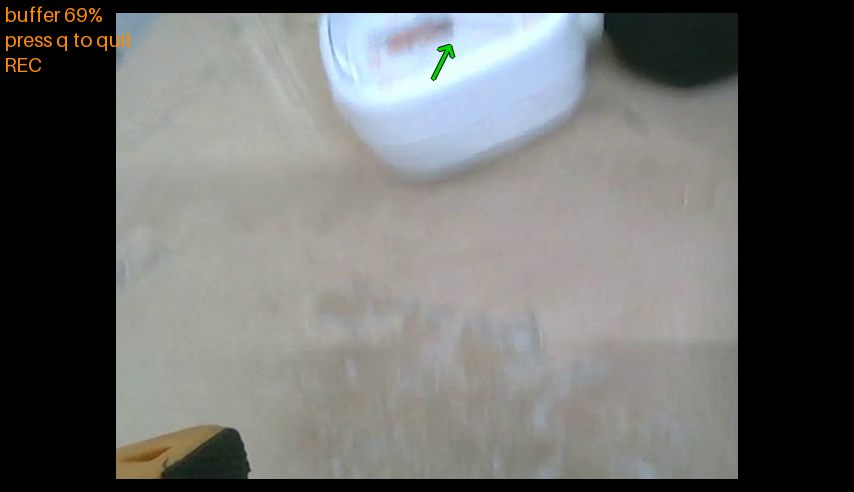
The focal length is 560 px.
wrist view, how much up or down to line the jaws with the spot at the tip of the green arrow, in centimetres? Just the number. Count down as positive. -5
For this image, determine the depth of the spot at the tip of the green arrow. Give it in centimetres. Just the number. 19
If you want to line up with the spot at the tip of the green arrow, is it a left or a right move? left
